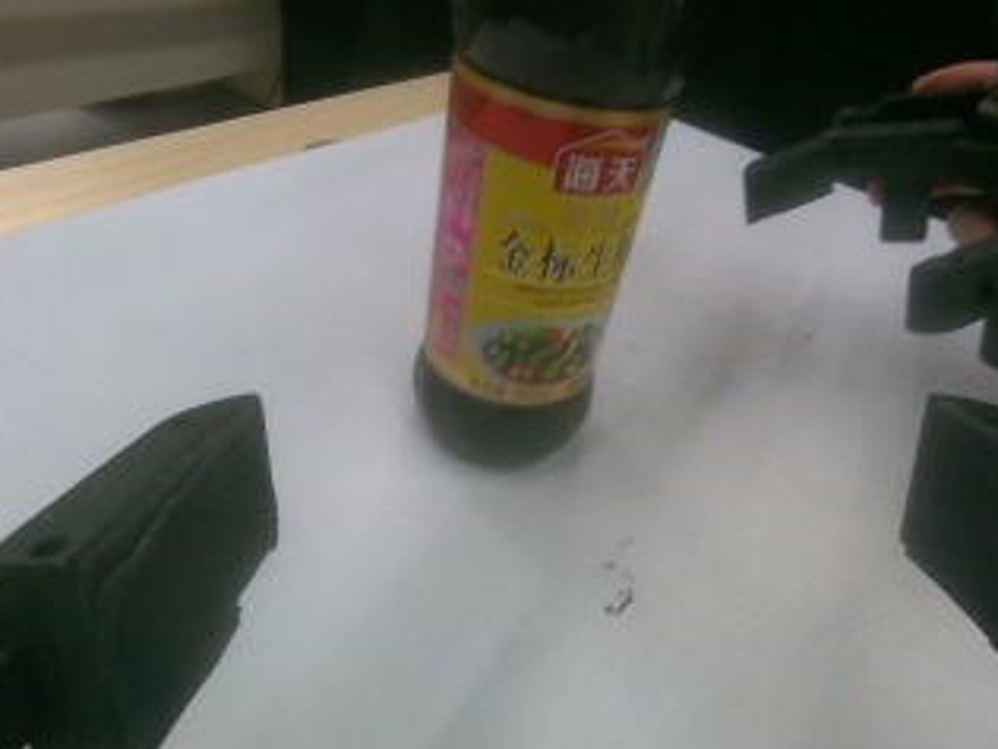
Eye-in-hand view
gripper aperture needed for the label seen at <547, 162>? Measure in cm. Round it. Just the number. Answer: 5
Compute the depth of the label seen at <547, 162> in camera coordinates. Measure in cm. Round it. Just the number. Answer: 17
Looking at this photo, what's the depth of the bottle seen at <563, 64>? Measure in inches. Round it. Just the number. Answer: 6
